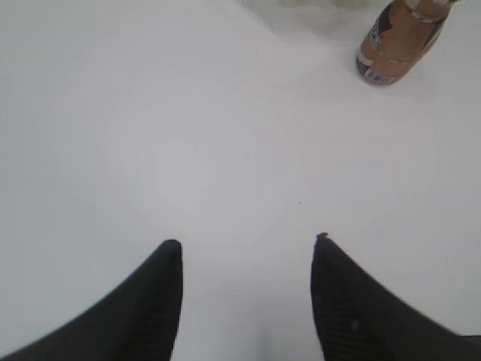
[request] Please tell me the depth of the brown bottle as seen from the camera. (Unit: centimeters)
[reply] 32.1 centimetres
